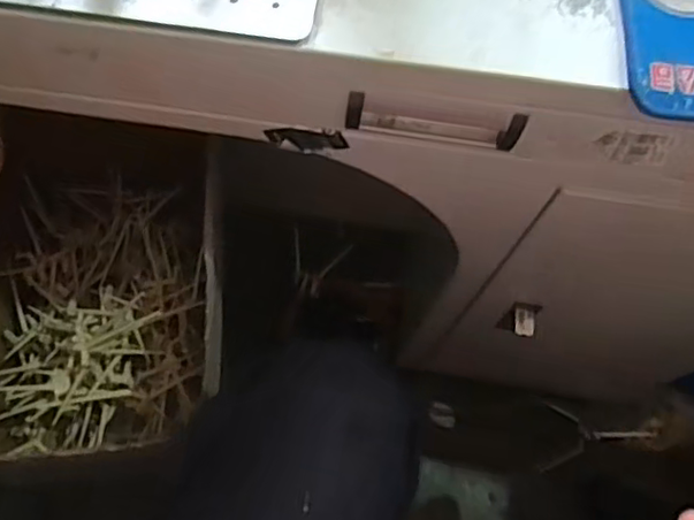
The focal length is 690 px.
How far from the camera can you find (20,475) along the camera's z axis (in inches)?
33.79

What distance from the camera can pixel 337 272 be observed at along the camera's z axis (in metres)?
1.005

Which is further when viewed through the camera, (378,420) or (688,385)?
(688,385)

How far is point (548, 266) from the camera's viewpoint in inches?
26.56

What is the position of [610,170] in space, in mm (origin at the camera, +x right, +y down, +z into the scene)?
(169, -61, 475)

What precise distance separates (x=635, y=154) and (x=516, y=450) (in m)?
0.706

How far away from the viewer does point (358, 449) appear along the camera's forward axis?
0.459 m

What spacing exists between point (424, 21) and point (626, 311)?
44.4 centimetres

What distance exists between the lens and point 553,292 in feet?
2.393

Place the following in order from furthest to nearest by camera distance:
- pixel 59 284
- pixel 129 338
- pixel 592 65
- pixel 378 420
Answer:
1. pixel 59 284
2. pixel 129 338
3. pixel 378 420
4. pixel 592 65

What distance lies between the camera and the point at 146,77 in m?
0.448

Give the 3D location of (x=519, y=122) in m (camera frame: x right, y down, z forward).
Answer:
(0.103, -0.086, 0.435)

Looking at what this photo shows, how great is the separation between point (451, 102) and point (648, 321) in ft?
1.385

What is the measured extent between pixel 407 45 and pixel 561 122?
10.7cm

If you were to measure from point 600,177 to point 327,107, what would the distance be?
0.625ft

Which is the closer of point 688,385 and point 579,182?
point 579,182

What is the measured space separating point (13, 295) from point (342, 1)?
63.2 centimetres

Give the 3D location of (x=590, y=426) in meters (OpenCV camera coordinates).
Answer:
(0.349, 0.237, 1.105)

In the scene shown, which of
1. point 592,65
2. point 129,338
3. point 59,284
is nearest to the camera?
point 592,65

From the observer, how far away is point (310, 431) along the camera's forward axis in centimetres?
45.6

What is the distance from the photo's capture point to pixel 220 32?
1.257ft

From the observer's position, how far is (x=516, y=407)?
1.085m

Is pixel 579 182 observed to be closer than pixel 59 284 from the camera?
Yes
